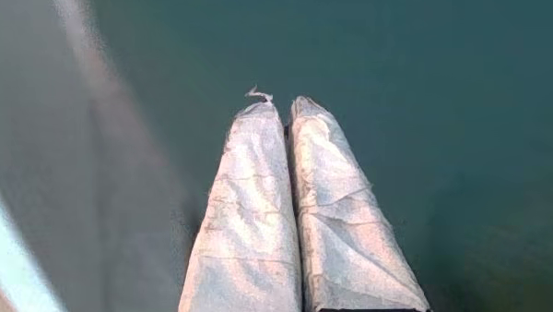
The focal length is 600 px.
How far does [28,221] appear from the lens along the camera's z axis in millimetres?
545

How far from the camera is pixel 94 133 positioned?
1.100 m

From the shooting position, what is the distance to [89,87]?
46.27 inches

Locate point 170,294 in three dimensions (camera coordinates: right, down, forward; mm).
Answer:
(-157, 203, 877)

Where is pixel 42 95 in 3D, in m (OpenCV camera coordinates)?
(-0.294, -0.076, 0.735)

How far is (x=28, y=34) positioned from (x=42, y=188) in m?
0.230

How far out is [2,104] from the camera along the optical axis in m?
0.546

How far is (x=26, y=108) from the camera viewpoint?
25.25 inches

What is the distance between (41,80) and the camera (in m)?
0.758

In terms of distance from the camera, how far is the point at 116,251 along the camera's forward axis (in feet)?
3.045

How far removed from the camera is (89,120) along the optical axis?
1101 mm

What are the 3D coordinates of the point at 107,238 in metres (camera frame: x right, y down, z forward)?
(-0.270, 0.132, 0.942)

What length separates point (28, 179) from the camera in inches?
22.87
